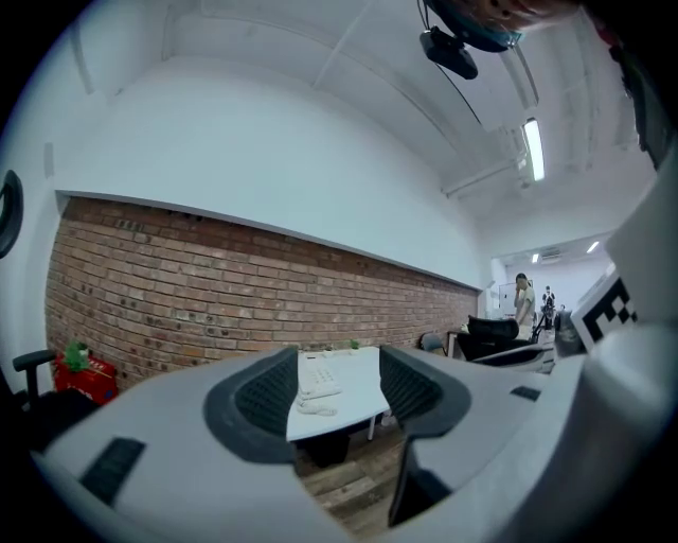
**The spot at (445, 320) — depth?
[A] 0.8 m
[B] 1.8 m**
B

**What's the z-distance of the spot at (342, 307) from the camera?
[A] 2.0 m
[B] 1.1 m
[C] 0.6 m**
B

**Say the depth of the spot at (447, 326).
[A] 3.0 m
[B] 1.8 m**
B

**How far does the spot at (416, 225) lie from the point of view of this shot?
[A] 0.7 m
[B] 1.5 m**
B

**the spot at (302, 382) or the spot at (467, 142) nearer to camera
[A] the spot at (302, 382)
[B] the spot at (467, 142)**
A

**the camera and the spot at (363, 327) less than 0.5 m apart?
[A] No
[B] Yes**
A

